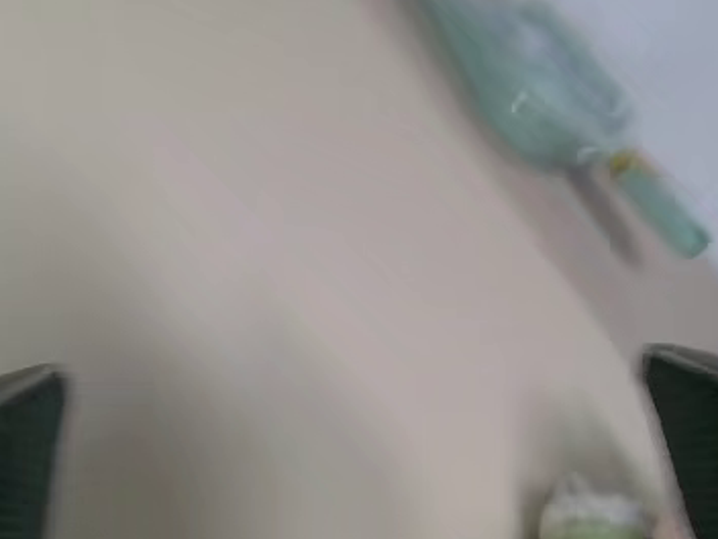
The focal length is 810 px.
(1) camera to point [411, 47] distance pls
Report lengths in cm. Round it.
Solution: 42
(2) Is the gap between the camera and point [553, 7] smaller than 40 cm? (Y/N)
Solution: N
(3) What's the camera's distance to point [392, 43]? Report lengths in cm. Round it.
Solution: 40
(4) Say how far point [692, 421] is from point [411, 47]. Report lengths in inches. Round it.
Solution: 14
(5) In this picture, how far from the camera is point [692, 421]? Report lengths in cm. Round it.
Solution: 9
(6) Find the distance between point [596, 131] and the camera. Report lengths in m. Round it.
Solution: 0.46
